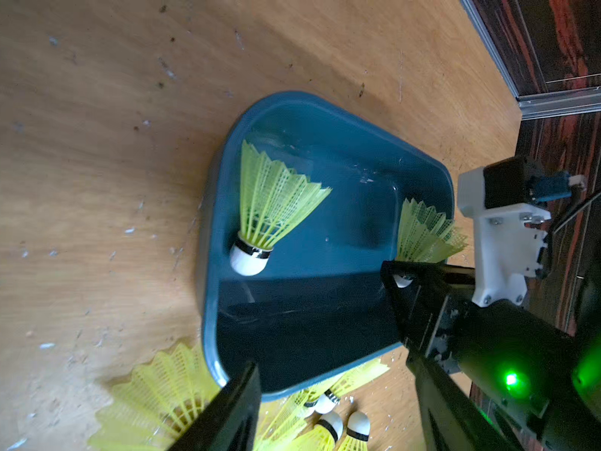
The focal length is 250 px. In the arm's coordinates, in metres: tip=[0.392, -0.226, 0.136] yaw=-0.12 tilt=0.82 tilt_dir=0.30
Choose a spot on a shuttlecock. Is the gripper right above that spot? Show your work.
Shuttlecock: pixel (279, 194)
Where the gripper would land: (212, 280)
Gap right in the image ≈ 0.027 m
Gap up in the image ≈ 0.058 m
Image right, in the arm's axes = (cos(yaw), sin(yaw)) = (cos(-0.12), sin(-0.12)) = (0.993, -0.120)
Image up, in the arm's axes = (-sin(yaw), cos(yaw)) = (0.120, 0.993)
Move = gap right × image right + gap up × image up = 0.027 × (0.993, -0.120) + 0.058 × (0.120, 0.993) = (0.034, 0.054) m
New position = tip + move = (0.392, -0.226) + (0.034, 0.054) = (0.426, -0.172) m
Length of the move = √(0.034² + 0.054²) = 0.064 m
Lined up (within 0.02 m)? 0.064 ≥ 0.02, so no
